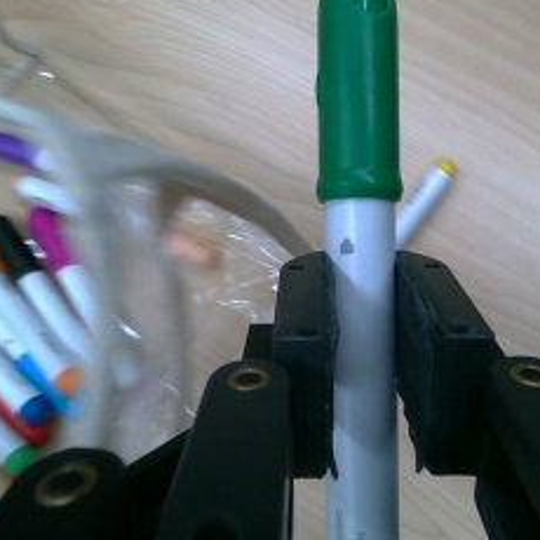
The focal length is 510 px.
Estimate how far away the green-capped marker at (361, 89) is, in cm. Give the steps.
Physical size ~ 1.8 cm
Endpoints: (318, 89), (397, 89)
Size in pixels = 397 - 318 = 79 px
Depth = focal length * physical size / size in pixels = 510 * 1.8 / 79 = 11.6 cm
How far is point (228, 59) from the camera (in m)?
0.329
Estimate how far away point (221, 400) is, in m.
0.068
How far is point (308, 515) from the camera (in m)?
0.266
